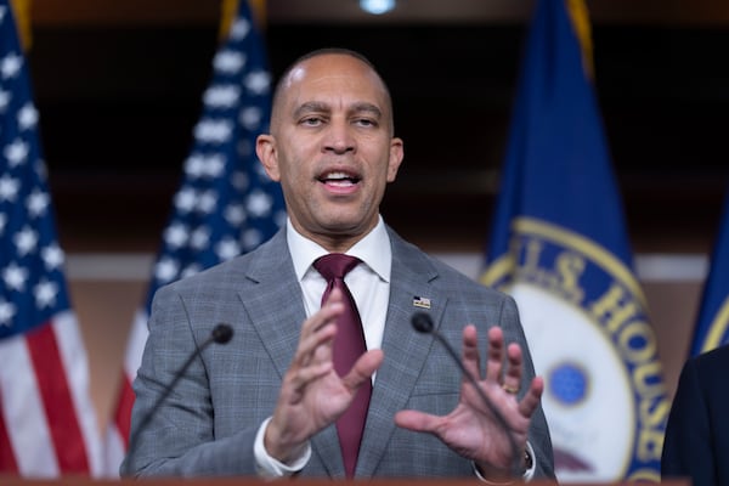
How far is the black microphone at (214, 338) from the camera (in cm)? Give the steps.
Edges: (227, 324), (122, 466)
Real span parallel to the image plane ≈ 26.2 cm
Span in pixels = √((227 − 122)² + (466 − 324)²) = 177 px
Focal length ≈ 2350 px
Distance = focal length × real span ÷ span in pixels = 2350 × 26.2 ÷ 177 = 347.9 cm
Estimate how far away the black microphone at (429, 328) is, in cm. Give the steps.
Edges: (413, 313), (521, 468)
Real span parallel to the image plane ≈ 27.6 cm
Span in pixels = √((521 − 413)² + (468 − 313)²) = 189 px
Distance = focal length × real span ÷ span in pixels = 2350 × 27.6 ÷ 189 = 343.2 cm
